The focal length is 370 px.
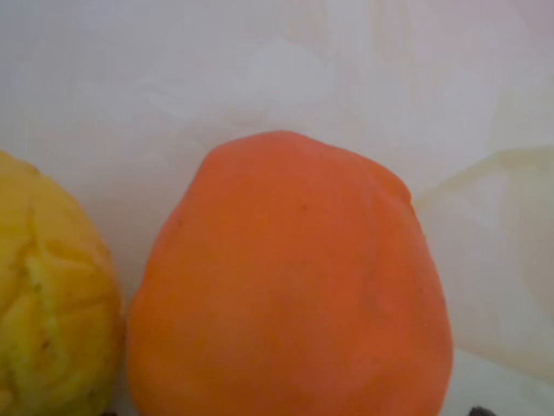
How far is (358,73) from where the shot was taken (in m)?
0.208

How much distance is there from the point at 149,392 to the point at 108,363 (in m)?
0.014

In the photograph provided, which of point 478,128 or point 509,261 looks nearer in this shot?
point 509,261

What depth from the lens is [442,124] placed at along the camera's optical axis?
19.6 cm

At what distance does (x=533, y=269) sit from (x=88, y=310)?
174 millimetres

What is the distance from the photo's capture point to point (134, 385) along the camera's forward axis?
87mm

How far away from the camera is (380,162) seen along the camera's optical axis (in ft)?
0.574

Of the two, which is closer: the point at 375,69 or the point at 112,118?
the point at 112,118

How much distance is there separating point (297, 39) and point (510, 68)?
0.469ft

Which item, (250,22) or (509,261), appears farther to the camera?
(250,22)

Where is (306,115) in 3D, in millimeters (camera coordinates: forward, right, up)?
(184, 15, 43)

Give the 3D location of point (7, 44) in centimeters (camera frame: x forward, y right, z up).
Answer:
(17.8, -12.4, 7.0)

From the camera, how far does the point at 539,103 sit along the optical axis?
22.3cm

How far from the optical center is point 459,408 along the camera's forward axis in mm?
122

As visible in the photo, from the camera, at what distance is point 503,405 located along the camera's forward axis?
12.4 centimetres

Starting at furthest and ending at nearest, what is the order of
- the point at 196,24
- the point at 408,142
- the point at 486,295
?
the point at 196,24, the point at 408,142, the point at 486,295

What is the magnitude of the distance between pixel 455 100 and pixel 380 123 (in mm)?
56

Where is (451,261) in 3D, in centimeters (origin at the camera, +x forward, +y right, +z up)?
(15.3, 7.5, -2.1)

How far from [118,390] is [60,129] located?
0.103 meters

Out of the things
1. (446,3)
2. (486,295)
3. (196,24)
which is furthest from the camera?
(446,3)

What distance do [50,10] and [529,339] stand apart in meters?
0.265

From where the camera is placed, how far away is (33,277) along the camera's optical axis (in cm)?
7.5

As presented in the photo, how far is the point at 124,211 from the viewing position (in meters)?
0.142
